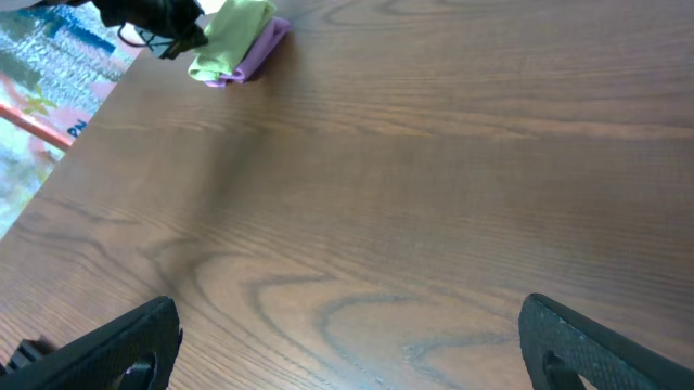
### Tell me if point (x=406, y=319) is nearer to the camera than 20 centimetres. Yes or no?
No.

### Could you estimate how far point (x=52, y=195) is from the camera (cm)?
73.3 centimetres.

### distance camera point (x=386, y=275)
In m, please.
0.337 metres.

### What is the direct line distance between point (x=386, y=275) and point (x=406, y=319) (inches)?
1.7 inches.

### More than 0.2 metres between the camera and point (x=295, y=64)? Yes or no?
Yes.

